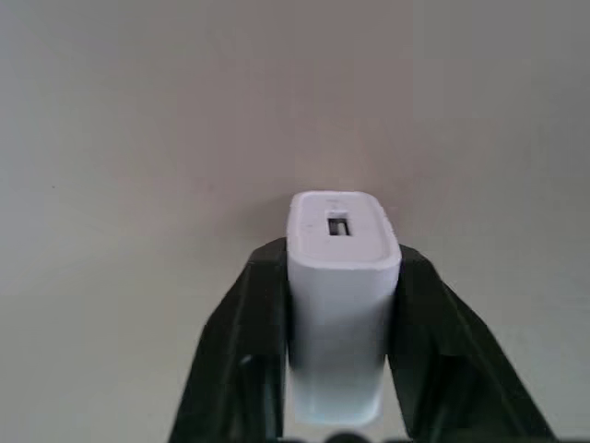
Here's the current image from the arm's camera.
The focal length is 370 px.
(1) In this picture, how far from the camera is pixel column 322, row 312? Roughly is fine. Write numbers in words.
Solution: Seven centimetres.
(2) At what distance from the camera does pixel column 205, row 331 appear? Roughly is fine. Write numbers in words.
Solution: Seven centimetres.
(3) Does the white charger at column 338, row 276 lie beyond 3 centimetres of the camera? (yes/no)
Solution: Yes.
